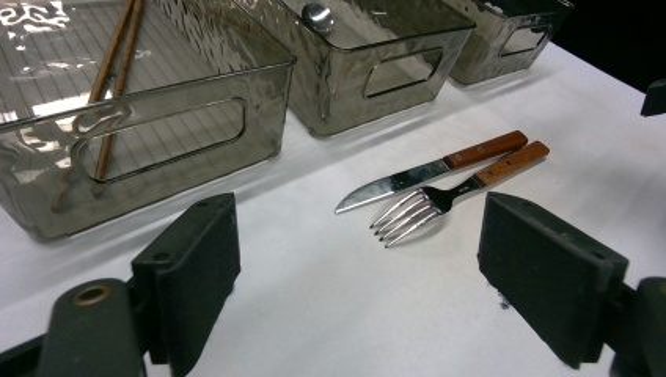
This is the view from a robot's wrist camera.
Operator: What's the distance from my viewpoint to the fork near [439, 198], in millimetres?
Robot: Somewhere near 233 millimetres.
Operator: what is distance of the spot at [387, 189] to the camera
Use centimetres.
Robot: 24.6 centimetres from the camera.
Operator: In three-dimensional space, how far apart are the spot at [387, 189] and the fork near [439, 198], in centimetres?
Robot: Approximately 3.6 centimetres.
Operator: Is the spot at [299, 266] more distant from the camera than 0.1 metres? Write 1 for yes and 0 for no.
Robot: 1
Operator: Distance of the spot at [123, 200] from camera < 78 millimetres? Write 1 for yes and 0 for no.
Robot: 0
